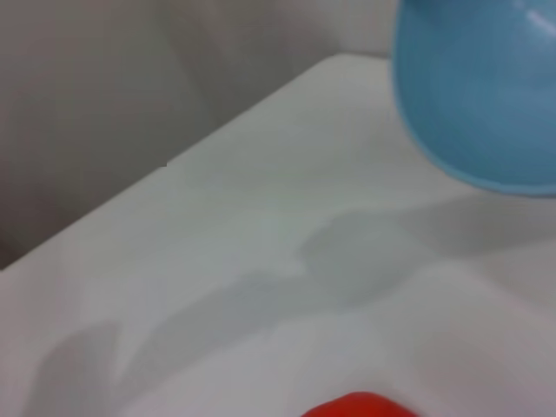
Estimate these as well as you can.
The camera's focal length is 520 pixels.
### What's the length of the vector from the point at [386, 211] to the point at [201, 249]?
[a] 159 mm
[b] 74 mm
a

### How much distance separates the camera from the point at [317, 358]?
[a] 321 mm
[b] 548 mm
a

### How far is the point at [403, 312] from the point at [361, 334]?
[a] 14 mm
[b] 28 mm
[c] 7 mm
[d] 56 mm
b

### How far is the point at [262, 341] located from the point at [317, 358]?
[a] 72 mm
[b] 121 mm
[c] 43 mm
c

